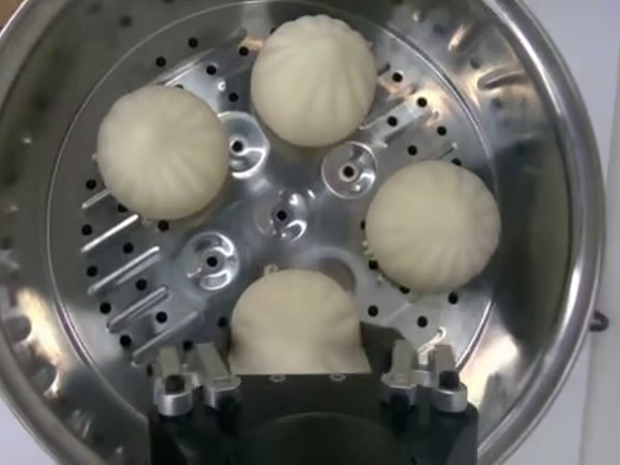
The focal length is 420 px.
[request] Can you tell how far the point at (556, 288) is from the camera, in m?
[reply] Around 0.204 metres
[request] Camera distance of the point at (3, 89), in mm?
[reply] Around 182 millimetres
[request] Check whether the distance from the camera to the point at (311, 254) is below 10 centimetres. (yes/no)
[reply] No
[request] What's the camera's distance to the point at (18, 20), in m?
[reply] Around 0.179 metres
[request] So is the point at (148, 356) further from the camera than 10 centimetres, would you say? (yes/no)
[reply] Yes
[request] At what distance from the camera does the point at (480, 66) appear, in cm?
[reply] Around 23.8 centimetres
